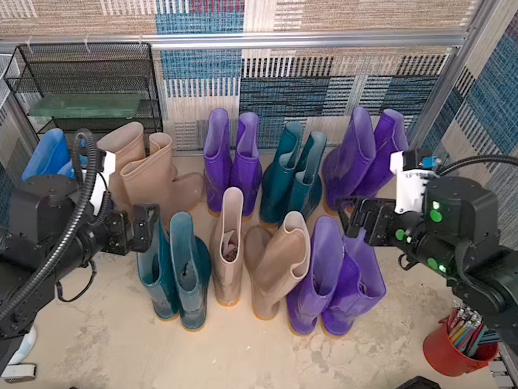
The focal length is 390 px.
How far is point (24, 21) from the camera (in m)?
0.926
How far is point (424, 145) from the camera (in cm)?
121.4
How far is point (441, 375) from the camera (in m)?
0.811
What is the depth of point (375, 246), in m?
0.564
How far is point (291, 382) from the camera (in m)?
0.813
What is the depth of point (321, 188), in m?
1.115
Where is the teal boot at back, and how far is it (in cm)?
(278, 173), 85.0 cm
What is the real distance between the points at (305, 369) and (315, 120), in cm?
71.4
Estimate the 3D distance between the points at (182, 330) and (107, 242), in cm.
43.3
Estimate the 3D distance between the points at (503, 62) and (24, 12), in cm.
110.4
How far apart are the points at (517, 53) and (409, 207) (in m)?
0.557
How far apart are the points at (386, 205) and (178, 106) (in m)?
0.739
